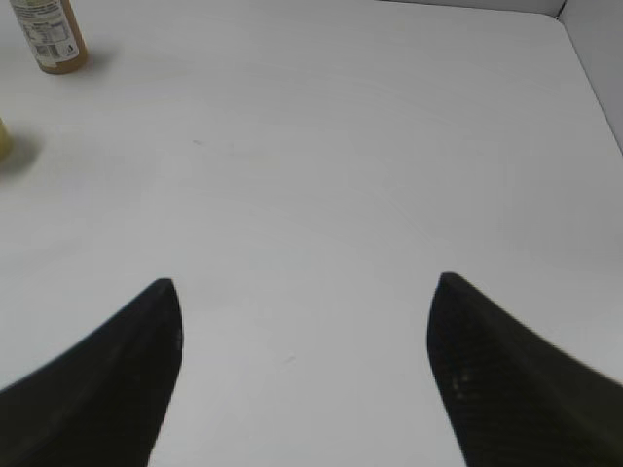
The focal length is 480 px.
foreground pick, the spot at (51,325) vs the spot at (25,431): spot at (25,431)
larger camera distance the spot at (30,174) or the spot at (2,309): spot at (30,174)
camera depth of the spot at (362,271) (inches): 14.4
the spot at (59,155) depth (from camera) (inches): 16.7
